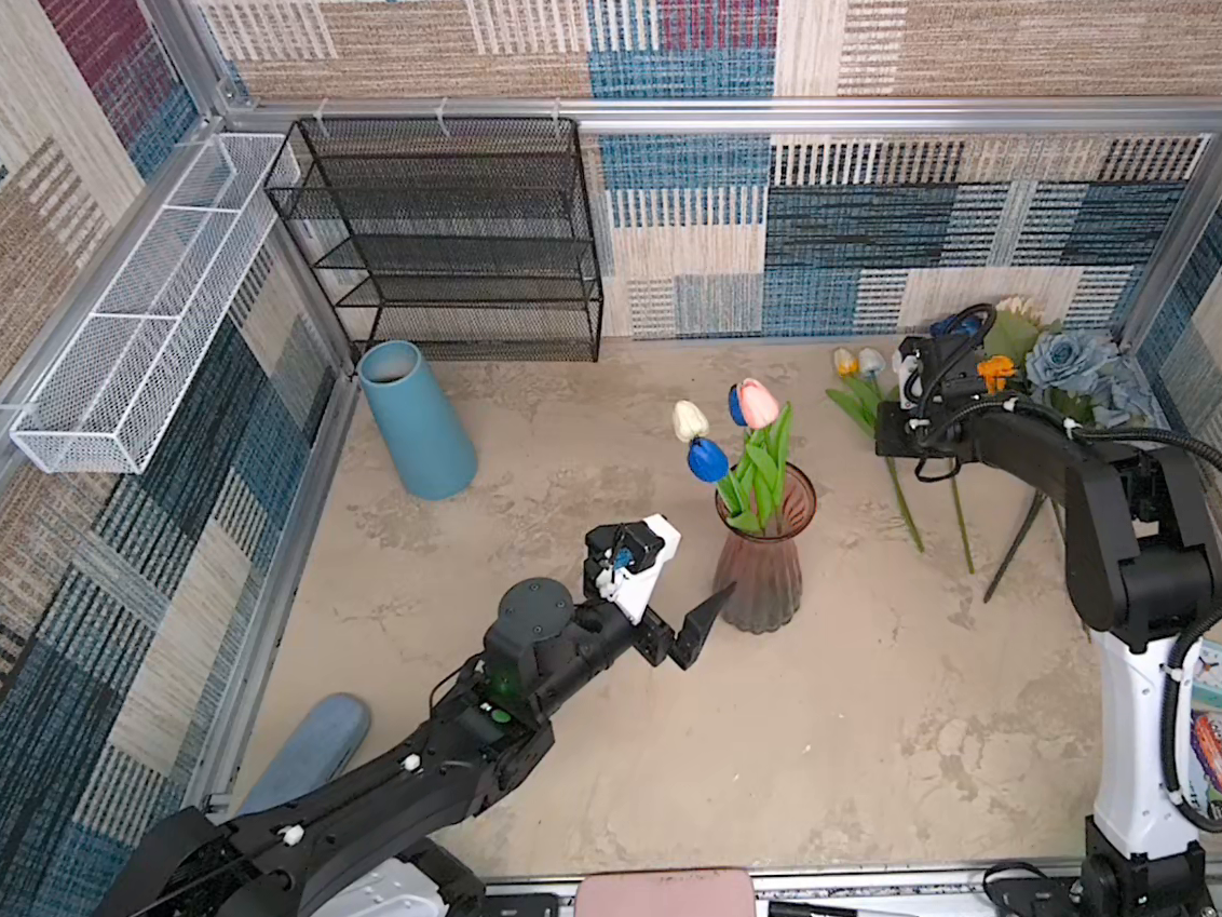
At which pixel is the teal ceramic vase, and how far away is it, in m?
(413, 419), 0.920 m
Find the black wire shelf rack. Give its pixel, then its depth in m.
(449, 238), 1.125 m
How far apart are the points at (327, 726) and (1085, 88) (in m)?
1.120
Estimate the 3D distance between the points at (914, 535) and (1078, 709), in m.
0.260
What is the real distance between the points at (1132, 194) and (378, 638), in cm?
111.7
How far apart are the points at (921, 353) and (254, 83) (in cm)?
82.1
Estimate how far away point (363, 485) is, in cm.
108.8
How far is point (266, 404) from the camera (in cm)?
105.5
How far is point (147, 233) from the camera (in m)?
0.792
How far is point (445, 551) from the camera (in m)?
1.013
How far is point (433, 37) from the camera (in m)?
0.905
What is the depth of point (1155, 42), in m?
0.944
